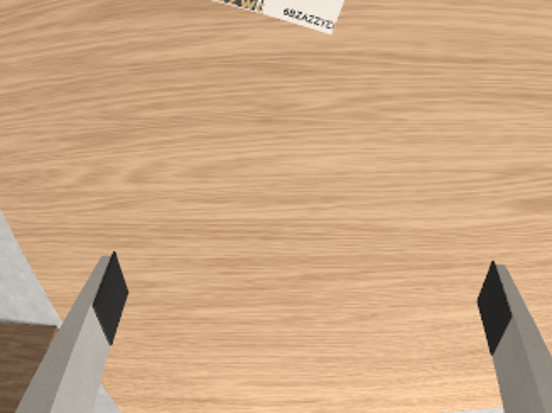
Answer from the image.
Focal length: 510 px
distance from the surface at (522, 24) to the surface at (176, 361) is roughly 54 centimetres
From the surface at (200, 319) to the surface at (237, 4) it is 37 centimetres.
Between the surface at (200, 319) and the surface at (174, 64), the one that lies farther from the camera is the surface at (200, 319).
The camera depth at the surface at (237, 4) is 29 centimetres.
From the look of it, the surface at (522, 24) is 33 centimetres from the camera.
Between the surface at (66, 117) and the surface at (176, 361), the one lying at greater depth is the surface at (176, 361).
A string stretched from the surface at (174, 64) to the surface at (107, 225) would measure 19 centimetres.
The depth of the surface at (107, 225) is 48 centimetres.
